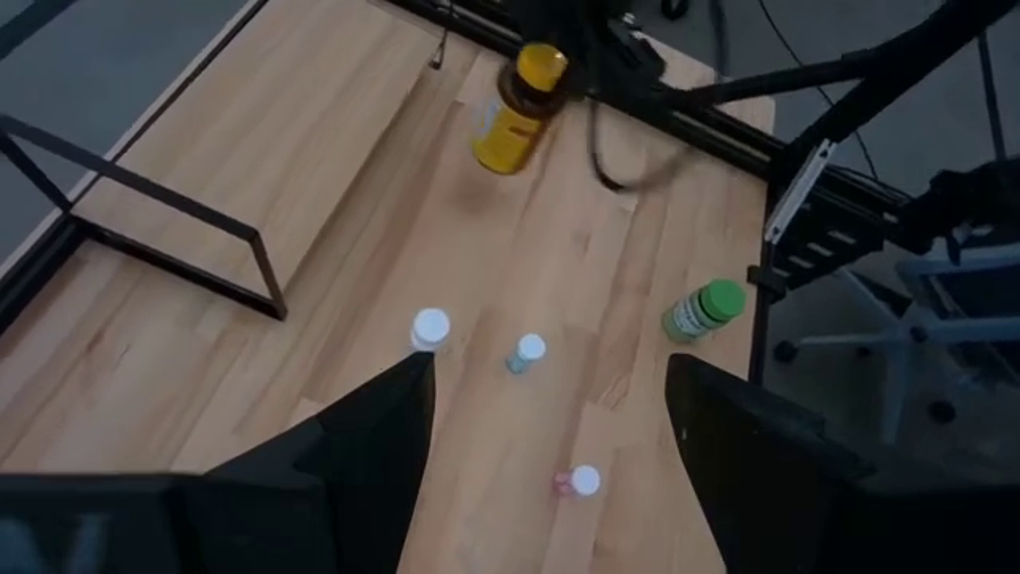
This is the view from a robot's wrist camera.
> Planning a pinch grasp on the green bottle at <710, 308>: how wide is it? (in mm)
Just about 47mm.
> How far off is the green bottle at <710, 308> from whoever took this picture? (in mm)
557mm, roughly.
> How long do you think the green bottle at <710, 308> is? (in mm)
I'd put the green bottle at <710, 308> at 104mm.
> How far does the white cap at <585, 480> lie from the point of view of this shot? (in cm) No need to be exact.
I'd estimate 47cm.
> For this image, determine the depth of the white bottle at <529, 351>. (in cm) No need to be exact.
The white bottle at <529, 351> sits about 51cm away.
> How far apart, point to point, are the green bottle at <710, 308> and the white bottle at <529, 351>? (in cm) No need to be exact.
21cm or so.
